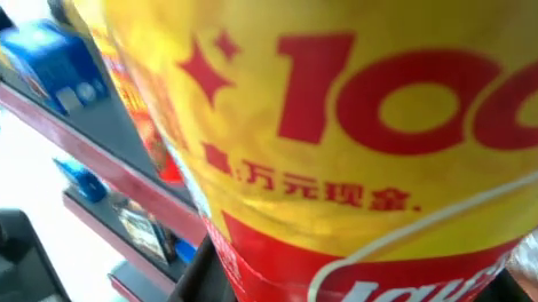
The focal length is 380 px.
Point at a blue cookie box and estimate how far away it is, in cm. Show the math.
Position in the image: (46, 52)
Edges: (31, 22), (77, 109)
Apparent size = √((77 - 31)² + (109 - 22)²) = 98 px
Actual size ≈ 14.1 cm
Depth = focal length · actual size / apparent size = 380 · 14.1 / 98 = 54.7 cm
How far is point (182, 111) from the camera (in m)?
0.043
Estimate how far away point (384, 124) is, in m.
0.038
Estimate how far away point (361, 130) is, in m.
0.039
